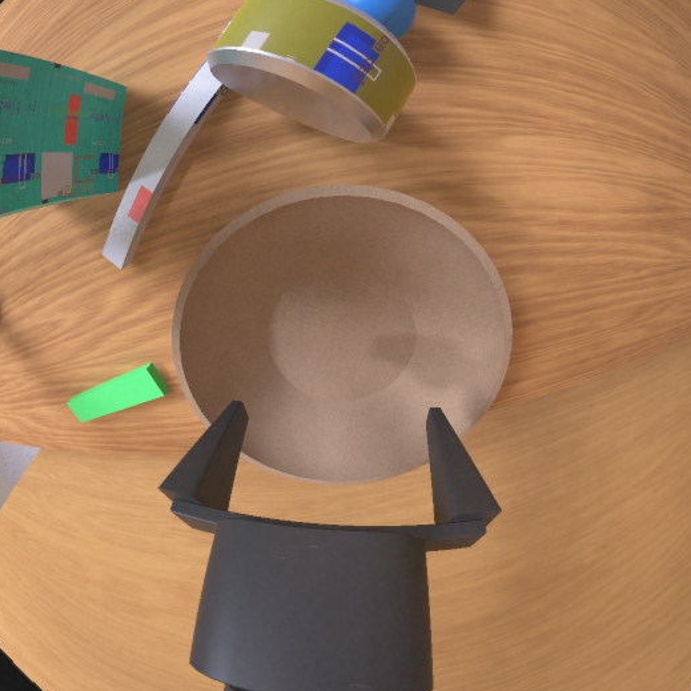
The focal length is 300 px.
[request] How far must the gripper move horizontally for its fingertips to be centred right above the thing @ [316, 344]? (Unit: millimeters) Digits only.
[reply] 7
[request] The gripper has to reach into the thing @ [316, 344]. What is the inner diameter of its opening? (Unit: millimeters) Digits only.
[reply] 178
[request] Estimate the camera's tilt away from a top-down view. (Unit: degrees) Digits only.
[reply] 29
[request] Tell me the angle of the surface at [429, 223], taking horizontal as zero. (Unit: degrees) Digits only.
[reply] 63
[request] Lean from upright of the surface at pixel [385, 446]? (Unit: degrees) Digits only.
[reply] 45
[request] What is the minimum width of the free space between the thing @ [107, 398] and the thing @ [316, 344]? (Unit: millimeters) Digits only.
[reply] 63
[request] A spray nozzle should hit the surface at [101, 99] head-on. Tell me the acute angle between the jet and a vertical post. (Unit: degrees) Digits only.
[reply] 90
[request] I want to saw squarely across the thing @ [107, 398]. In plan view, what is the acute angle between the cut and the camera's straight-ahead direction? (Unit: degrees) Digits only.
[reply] 19
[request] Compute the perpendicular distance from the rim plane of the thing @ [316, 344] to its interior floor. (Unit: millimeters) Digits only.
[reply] 39
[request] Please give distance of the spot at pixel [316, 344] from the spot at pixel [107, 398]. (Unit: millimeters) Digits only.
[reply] 199
